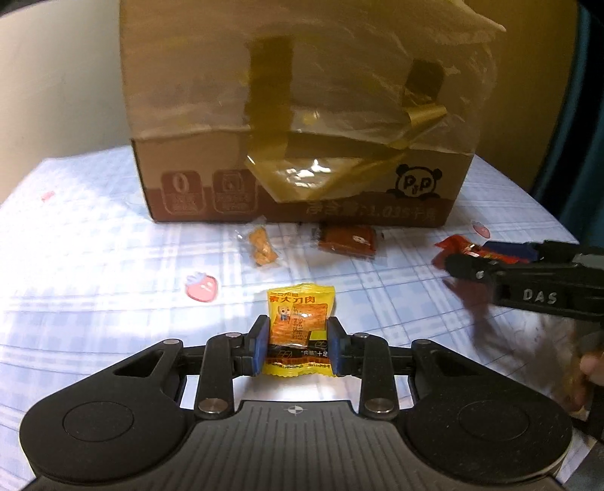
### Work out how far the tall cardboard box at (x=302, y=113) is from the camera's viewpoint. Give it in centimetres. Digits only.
17.5

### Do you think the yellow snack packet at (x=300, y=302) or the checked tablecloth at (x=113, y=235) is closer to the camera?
yellow snack packet

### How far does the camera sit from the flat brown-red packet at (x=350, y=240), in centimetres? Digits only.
23.5

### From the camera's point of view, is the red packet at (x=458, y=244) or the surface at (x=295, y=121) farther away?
red packet at (x=458, y=244)

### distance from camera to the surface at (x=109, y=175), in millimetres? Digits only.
316

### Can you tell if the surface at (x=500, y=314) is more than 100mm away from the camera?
Yes

